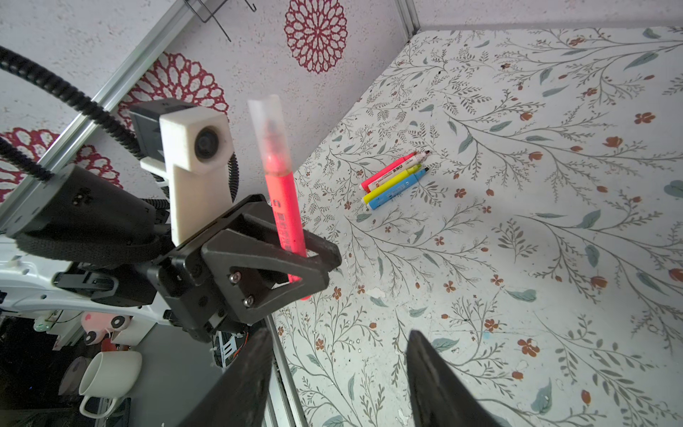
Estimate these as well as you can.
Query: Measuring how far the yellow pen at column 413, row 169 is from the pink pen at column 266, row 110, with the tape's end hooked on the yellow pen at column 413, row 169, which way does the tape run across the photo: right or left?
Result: left
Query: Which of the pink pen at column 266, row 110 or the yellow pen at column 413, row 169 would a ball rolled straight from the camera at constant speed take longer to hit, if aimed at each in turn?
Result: the yellow pen
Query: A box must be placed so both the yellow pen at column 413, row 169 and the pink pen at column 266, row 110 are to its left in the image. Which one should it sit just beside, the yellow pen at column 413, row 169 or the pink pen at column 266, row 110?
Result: the yellow pen
